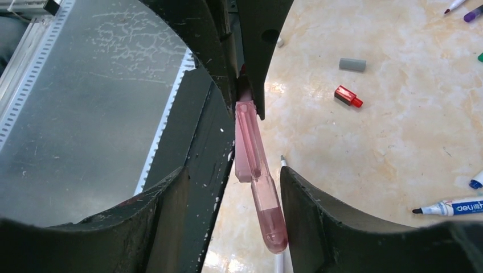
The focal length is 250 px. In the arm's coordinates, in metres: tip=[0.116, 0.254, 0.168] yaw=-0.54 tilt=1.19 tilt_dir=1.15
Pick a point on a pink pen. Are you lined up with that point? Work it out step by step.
Pink pen: pixel (252, 172)
Where the gripper would land if lowered vertically: (275, 194)
Error right in the picture ≈ 0.015 m (as if seen from straight overhead; perspective puts the point's pixel left of the landing spot)
Error up in the picture ≈ -0.003 m
Picture right, in the arm's axes = (cos(yaw), sin(yaw)) = (cos(-0.54), sin(-0.54)) = (0.858, -0.514)
Picture up, in the arm's axes = (-sin(yaw), cos(yaw)) = (0.514, 0.858)
Move = error right * picture right + error up * picture up = 0.015 * (0.858, -0.514) + (-0.003) * (0.514, 0.858) = (0.011, -0.010) m
New position = tip + move = (0.116, 0.254) + (0.011, -0.010) = (0.127, 0.244) m
Length of the move = sqrt(0.011^2 + (-0.010)^2) = 0.015 m
Lined up (within 0.02 m)? 0.015 < 0.02, so yes
